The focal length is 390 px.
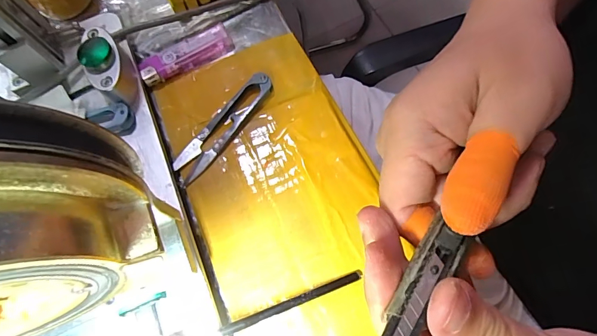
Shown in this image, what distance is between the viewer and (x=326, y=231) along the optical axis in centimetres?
25.4

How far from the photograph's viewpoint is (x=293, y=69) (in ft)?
1.01

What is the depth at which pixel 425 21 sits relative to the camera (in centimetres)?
130.2

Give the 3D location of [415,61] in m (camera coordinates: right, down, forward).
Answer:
(0.134, -0.121, 0.446)

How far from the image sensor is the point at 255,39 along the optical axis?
323 millimetres

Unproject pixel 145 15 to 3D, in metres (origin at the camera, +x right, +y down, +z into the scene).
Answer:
(-0.135, -0.134, 0.343)

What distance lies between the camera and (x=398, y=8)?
1.28m

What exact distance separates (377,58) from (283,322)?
0.31 metres

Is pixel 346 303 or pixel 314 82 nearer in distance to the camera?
pixel 346 303

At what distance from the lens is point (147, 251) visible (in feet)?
0.43

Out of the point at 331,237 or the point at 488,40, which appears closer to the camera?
the point at 488,40

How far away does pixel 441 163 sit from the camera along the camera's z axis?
0.17m

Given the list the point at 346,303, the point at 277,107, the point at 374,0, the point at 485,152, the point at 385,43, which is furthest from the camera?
the point at 374,0

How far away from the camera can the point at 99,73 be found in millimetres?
270

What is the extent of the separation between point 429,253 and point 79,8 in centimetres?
36.4

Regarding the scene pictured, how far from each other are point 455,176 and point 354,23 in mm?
1176

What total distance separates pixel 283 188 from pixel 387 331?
5.66 inches

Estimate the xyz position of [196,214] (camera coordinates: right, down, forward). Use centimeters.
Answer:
(-7.2, 3.3, 27.2)

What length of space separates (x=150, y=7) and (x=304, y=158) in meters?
0.21

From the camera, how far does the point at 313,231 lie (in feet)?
0.83

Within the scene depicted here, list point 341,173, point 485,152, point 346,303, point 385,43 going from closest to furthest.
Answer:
point 485,152 < point 346,303 < point 341,173 < point 385,43

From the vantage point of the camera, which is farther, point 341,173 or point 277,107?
point 277,107

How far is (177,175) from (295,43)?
142 millimetres
